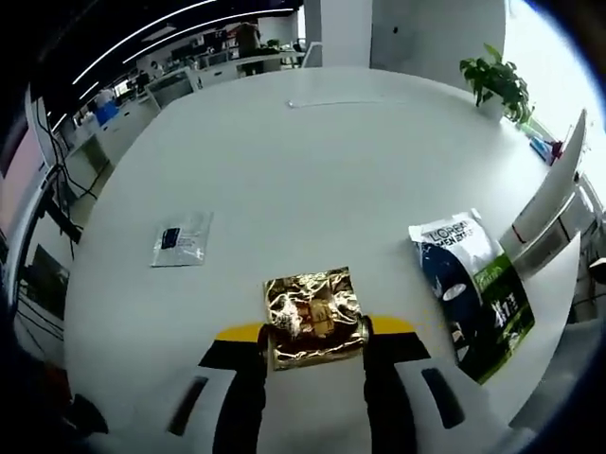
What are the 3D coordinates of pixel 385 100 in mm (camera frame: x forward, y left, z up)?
(389, -191, 306)

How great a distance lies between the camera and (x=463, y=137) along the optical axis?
11.65 inches

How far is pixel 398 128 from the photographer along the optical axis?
29.0cm

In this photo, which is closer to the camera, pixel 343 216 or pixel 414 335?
pixel 414 335

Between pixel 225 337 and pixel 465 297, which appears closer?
pixel 225 337

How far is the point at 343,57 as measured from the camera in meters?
1.898

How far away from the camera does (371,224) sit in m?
0.170

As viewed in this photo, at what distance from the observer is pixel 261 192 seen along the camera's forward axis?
200 millimetres

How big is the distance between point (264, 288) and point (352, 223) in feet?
0.298

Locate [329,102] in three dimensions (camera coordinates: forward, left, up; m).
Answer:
(0.364, -0.046, 0.263)

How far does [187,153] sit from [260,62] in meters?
3.918

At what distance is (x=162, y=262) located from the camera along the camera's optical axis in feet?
0.502

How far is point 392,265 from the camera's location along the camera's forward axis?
14.6 cm

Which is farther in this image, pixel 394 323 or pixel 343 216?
pixel 343 216

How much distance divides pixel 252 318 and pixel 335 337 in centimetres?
5.8

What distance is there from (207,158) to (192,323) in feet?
0.734

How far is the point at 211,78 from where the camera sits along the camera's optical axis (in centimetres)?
147.6

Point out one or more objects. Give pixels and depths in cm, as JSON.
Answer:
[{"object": "gold foil sachet", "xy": [313, 317], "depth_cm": 12.6}, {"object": "green pouch", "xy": [470, 291], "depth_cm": 11.7}]
